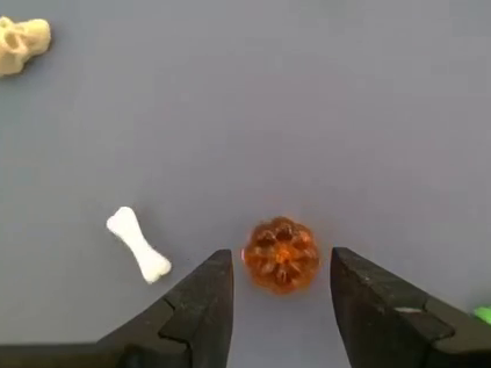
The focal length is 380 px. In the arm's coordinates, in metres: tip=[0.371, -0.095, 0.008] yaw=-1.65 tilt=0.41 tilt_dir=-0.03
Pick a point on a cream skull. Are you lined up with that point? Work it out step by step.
Cream skull: at (6, 45)
Spot straight below the gripper: (277, 269)
Gap right in the image ~ -0.082 m
Gap up in the image ~ 0.067 m
Image right, in the arm's axes = (cos(yaw), sin(yaw)) = (cos(-1.65), sin(-1.65)) = (-0.079, -0.997)
Image up, in the arm's axes = (-sin(yaw), cos(yaw)) = (0.997, -0.079)
Move = gap right * image right + gap up * image up = -0.082 * (-0.079, -0.997) + 0.067 * (0.997, -0.079) = (0.073, 0.076) m
Goal = tip + move = (0.371, -0.095) + (0.073, 0.076) = (0.444, -0.019) m
Distance to move = sqrt(0.073**2 + 0.076**2) = 0.105 m
Lined up (within 0.02 m)? 0.105 >= 0.02, so no
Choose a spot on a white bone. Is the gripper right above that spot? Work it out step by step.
White bone: at (139, 243)
Spot straight below the gripper: (277, 269)
Gap right in the image ~ -0.044 m
Gap up in the image ~ 0.008 m
Image right, in the arm's axes = (cos(yaw), sin(yaw)) = (cos(-1.65), sin(-1.65)) = (-0.079, -0.997)
Image up, in the arm's axes = (-sin(yaw), cos(yaw)) = (0.997, -0.079)
Move = gap right * image right + gap up * image up = -0.044 * (-0.079, -0.997) + 0.008 * (0.997, -0.079) = (0.011, 0.043) m
Goal = tip + move = (0.371, -0.095) + (0.011, 0.043) = (0.382, -0.052) m
Distance to move = sqrt(0.011**2 + 0.043**2) = 0.044 m
Lined up (within 0.02 m)? 0.044 >= 0.02, so no
